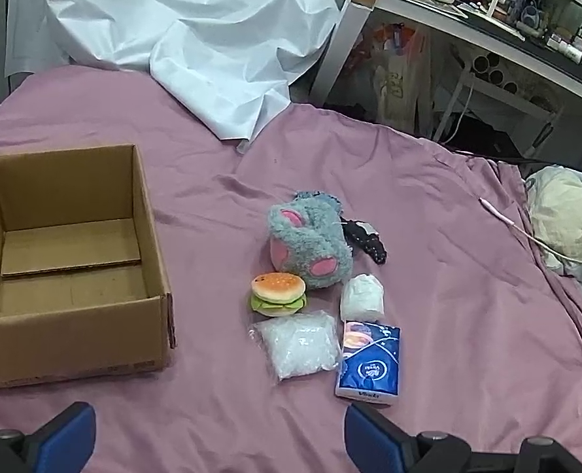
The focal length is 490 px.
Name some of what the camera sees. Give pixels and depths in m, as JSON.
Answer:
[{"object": "cluttered desk", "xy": [521, 8], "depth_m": 0.990}, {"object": "crumpled white sheet", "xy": [174, 21], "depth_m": 0.831}, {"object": "toy burger", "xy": [278, 294], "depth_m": 0.427}, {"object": "blue tissue pack", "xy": [367, 358], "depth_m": 0.409}, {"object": "white wad", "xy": [363, 297], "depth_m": 0.452}, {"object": "grey-blue plush", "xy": [308, 243], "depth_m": 0.453}]

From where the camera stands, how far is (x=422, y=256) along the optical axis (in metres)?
0.577

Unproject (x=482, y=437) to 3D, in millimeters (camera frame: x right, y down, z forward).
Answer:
(188, 182, 411)

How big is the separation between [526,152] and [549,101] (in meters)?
0.171

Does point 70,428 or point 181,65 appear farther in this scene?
point 181,65

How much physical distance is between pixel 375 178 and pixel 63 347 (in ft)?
1.587

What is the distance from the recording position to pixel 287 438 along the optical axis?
36.2 centimetres

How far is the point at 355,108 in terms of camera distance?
126.2 cm

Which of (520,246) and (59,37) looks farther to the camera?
(59,37)

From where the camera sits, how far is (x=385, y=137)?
2.530 feet

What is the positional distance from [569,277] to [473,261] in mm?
187

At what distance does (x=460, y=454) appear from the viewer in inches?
3.46

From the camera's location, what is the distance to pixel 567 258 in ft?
2.107

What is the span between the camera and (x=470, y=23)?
29.33 inches

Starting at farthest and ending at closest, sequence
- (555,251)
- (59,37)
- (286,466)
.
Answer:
(59,37) → (555,251) → (286,466)

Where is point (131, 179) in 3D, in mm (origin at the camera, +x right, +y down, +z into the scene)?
(-159, -60, 474)

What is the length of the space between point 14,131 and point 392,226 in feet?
1.702

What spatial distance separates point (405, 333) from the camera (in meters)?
0.475
